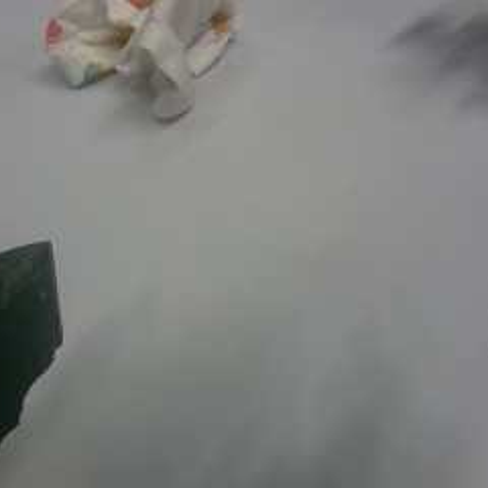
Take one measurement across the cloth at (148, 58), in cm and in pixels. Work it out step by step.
Real size ≈ 10.4 cm
Edge pixels: (51, 58), (216, 58)
Size in pixels = 216 - 51 = 165 px
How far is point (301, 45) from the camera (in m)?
0.327
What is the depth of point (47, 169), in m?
0.224
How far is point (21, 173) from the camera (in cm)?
22.1
